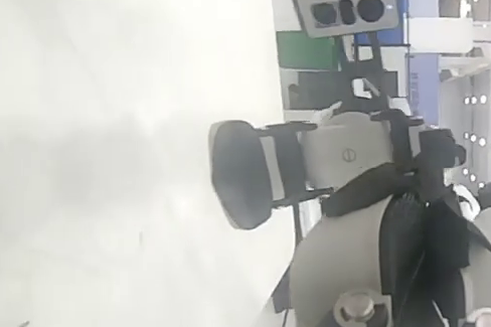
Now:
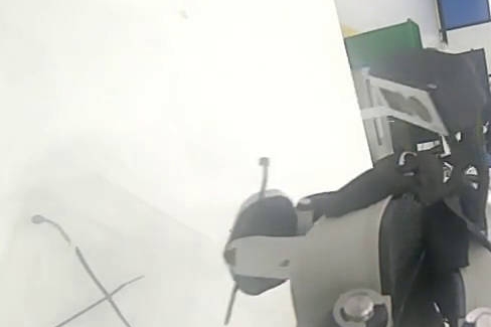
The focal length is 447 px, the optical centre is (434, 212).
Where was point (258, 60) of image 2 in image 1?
[192, 46]
